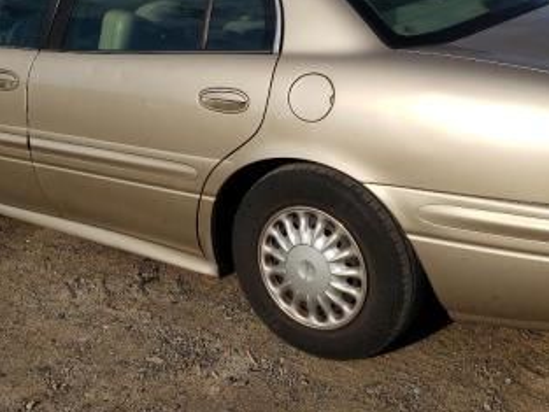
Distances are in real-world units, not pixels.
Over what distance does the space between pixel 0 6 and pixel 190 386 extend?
193 centimetres

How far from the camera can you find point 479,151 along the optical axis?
2616mm

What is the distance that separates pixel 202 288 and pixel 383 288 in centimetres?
108

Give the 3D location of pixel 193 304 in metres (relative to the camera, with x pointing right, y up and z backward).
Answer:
(-0.33, -0.39, -3.66)

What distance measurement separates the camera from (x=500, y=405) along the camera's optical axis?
9.59 feet

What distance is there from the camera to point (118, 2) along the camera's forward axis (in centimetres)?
351

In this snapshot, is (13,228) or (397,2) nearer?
(397,2)

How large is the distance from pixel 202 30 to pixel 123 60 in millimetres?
352

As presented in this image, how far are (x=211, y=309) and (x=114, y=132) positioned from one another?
0.81 m

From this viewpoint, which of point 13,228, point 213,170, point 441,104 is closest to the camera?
point 441,104

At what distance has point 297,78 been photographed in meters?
2.92

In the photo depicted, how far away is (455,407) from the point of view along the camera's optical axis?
115 inches

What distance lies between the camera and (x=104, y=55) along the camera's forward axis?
135 inches

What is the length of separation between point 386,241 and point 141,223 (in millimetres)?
1094

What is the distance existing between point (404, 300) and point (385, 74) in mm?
728

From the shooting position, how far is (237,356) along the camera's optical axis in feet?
10.7

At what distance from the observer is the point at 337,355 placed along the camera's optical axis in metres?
3.15

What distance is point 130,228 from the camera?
3577 mm

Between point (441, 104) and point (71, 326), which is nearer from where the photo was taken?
point (441, 104)

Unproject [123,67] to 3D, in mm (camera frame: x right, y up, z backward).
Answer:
(-571, 524, -3351)

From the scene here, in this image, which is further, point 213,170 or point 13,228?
point 13,228

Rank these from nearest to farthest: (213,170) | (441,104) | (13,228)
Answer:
(441,104)
(213,170)
(13,228)

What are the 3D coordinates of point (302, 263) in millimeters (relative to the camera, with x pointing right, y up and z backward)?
(94, -195, -3076)
